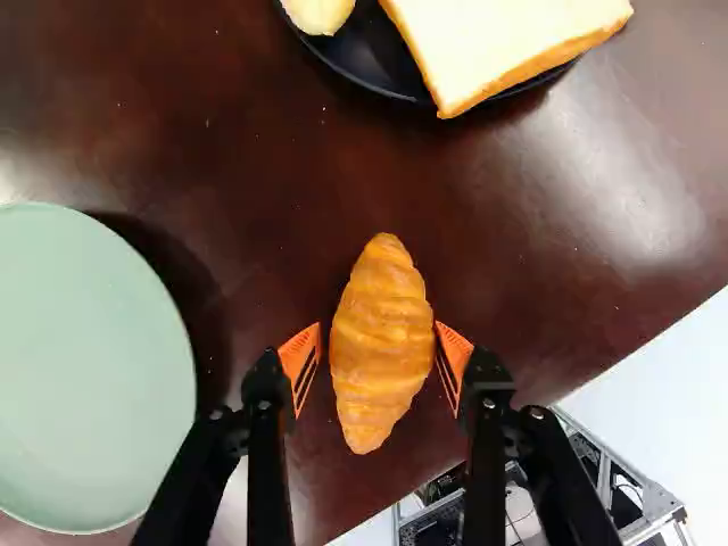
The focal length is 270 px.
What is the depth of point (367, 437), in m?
0.17
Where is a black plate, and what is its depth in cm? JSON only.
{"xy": [367, 51], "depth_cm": 18.0}
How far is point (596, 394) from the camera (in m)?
0.92
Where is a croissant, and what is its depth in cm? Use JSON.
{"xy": [382, 338], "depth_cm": 15.3}
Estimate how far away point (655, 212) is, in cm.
18.7
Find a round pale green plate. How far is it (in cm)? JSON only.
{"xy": [97, 366], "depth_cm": 20.2}
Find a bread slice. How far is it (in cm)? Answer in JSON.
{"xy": [473, 48], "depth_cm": 15.0}
